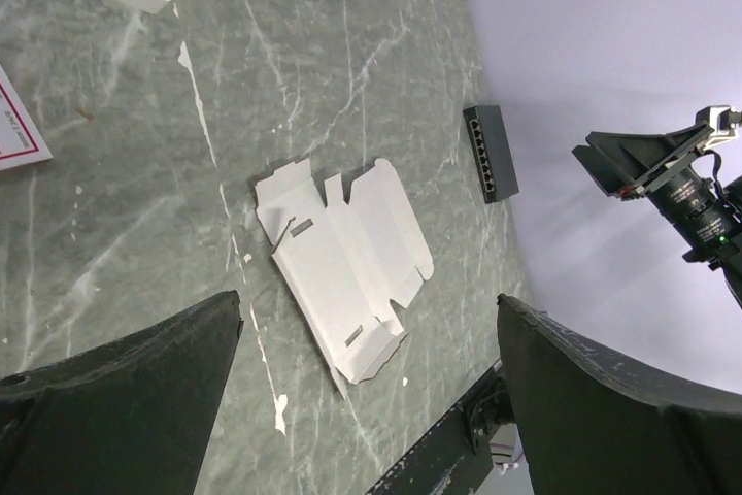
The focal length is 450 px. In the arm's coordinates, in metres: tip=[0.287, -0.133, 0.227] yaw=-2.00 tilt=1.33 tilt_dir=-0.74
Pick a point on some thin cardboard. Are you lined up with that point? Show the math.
Thin cardboard: pixel (350, 248)
Spot straight below the gripper: (110, 337)
Offset right in the image ≈ 0.211 m
Offset up in the image ≈ 0.110 m
Image right, in the arm's axes = (cos(yaw), sin(yaw)) = (cos(-2.00), sin(-2.00)) = (-0.416, -0.909)
Image up, in the arm's axes = (-sin(yaw), cos(yaw)) = (0.909, -0.416)
Move = offset right × image right + offset up × image up = 0.211 × (-0.416, -0.909) + 0.110 × (0.909, -0.416) = (0.012, -0.238) m
New position = tip + move = (0.287, -0.133) + (0.012, -0.238) = (0.299, -0.371) m
Distance to move = √(0.012² + (-0.238)²) = 0.238 m
Lined up (within 0.02 m)? 0.238 ≥ 0.02, so no
